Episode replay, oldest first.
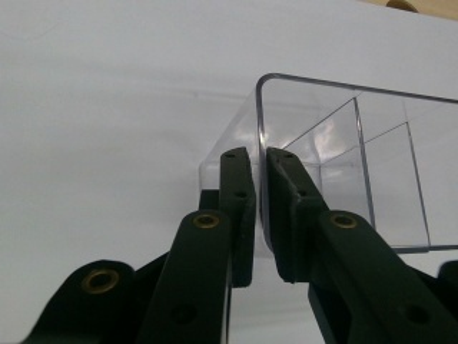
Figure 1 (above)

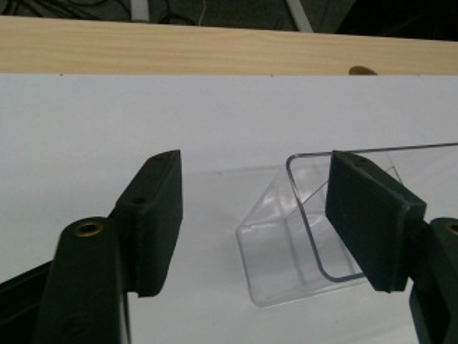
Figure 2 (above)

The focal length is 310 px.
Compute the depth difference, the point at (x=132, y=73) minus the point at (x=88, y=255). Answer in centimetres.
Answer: The point at (x=132, y=73) is farther by 24.7 centimeters.
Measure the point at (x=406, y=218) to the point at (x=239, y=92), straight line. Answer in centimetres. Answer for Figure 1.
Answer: I'd say 15.4 centimeters.
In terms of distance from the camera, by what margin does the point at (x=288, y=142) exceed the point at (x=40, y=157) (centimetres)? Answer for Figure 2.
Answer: My estimate is 5.1 centimeters.
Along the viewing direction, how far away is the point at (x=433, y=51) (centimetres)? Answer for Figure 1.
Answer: Roughly 28.0 centimeters.
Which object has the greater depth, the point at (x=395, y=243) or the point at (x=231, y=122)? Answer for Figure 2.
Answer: The farther one is the point at (x=231, y=122).
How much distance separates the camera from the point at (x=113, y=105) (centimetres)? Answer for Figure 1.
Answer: Roughly 19.2 centimeters.
